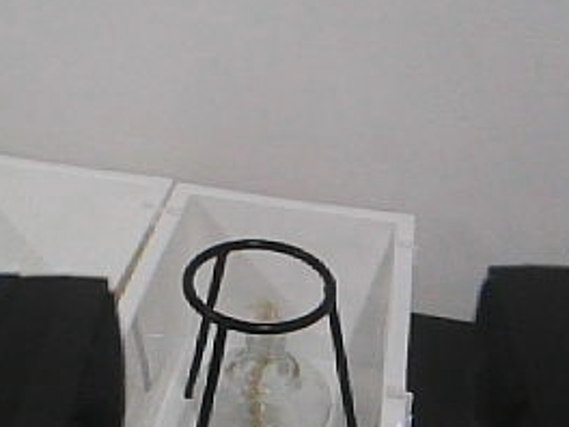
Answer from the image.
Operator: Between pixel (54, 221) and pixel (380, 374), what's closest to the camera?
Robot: Pixel (380, 374).
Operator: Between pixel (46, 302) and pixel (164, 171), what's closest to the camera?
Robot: Pixel (46, 302).
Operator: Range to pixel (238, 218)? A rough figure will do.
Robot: About 68 cm.
